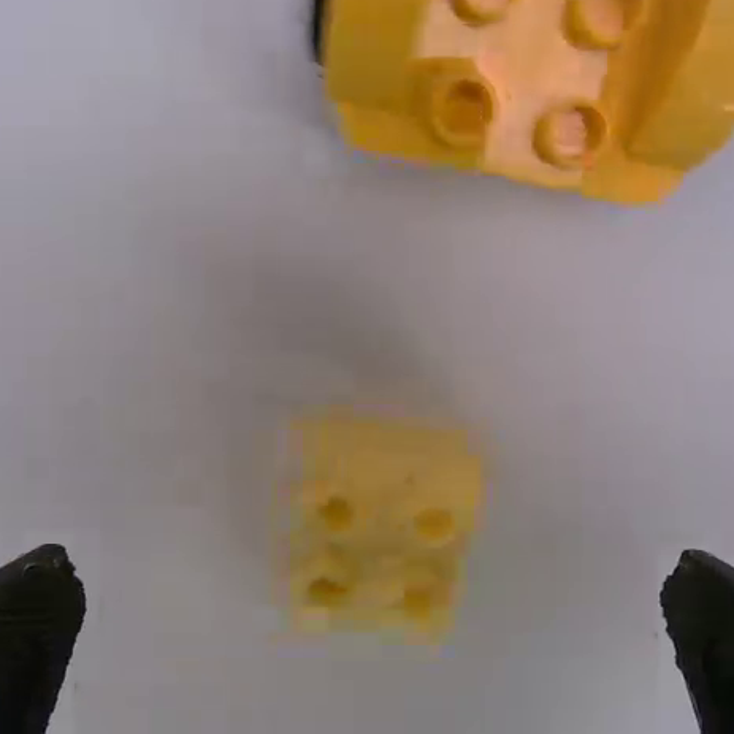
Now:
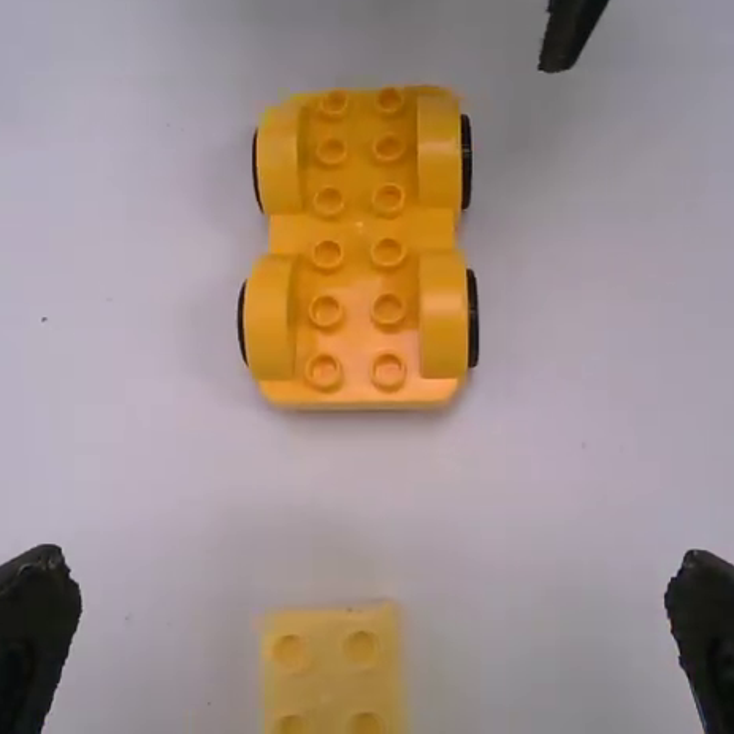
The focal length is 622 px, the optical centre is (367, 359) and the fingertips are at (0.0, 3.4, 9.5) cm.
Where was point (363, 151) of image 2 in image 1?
out of view
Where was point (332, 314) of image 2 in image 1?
out of view
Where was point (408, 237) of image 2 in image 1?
out of view
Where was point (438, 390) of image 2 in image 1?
[643, 185]
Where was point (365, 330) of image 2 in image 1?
[549, 39]
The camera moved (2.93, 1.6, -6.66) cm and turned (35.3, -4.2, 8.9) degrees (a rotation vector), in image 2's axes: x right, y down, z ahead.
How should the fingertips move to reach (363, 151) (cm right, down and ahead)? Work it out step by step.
Same point in image 1: out of view, so can't triangulate
Estimated depth ~ 17.5 cm
Right of the camera = (x - centre x) * depth / focal length = (363 - 367) * 17.5 / 622 = -0.1 cm
Down from the camera = (y - centre y) * depth / focal length = (151 - 359) * 17.5 / 622 = -5.9 cm
From the fingertips = (right, down, depth) - fingertips = (-0.1, -5.9, 17.5) - (0.0, 3.4, 9.5) = (-0.1, -9.3, 8.0) cm
Between the fingers? no
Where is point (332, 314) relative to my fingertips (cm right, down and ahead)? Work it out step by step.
Same point in image 1: out of view, so can't triangulate
Estimated depth ~ 16.2 cm
Right of the camera = (x - centre x) * depth / focal length = (332 - 367) * 16.2 / 622 = -0.9 cm
Down from the camera = (y - centre y) * depth / focal length = (314 - 359) * 16.2 / 622 = -1.2 cm
From the fingertips = (right, down, depth) - fingertips = (-0.9, -1.2, 16.2) - (0.0, 3.4, 9.5) = (-0.9, -4.6, 6.7) cm
Between the fingers? no
